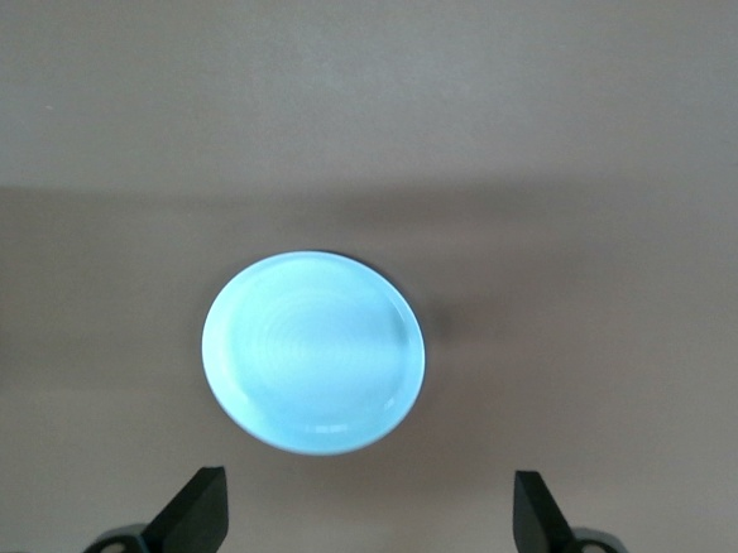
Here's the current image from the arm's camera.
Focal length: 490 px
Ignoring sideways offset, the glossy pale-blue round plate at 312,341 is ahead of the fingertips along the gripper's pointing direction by 26 centimetres.
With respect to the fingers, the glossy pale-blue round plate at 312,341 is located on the left.
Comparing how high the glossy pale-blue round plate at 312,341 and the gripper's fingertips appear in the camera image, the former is higher.
